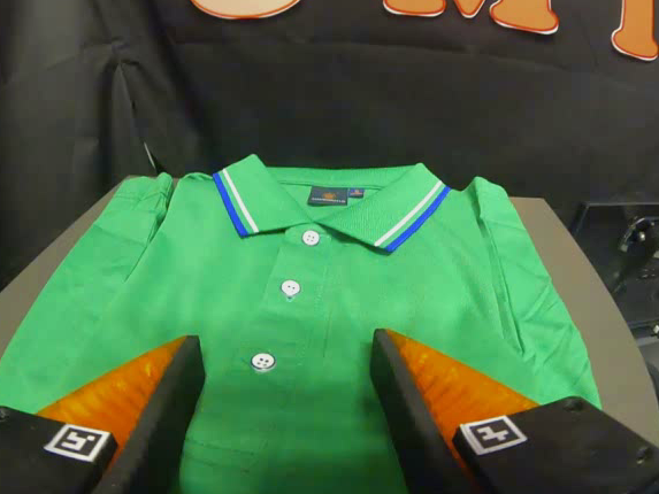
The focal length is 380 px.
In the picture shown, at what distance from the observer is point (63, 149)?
68.7 cm

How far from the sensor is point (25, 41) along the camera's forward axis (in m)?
0.489

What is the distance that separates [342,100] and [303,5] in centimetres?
26.1

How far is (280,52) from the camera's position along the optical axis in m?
0.712

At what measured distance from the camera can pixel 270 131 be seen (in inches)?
34.18

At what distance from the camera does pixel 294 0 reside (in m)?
0.617

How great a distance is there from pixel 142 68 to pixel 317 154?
0.526m

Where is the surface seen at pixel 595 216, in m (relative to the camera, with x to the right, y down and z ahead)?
(0.753, -0.064, 0.867)

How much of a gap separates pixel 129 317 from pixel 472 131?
2.658ft

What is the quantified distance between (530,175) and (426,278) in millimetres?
785

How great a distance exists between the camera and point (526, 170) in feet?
2.681

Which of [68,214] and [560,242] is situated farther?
[68,214]

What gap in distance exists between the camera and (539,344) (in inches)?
6.76

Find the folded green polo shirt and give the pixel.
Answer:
(289, 309)

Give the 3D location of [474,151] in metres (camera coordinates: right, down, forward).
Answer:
(0.344, -0.244, 0.809)

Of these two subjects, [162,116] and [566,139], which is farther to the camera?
[162,116]

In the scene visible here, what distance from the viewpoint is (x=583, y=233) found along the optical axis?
2.995 feet

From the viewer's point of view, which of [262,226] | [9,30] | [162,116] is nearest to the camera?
[262,226]
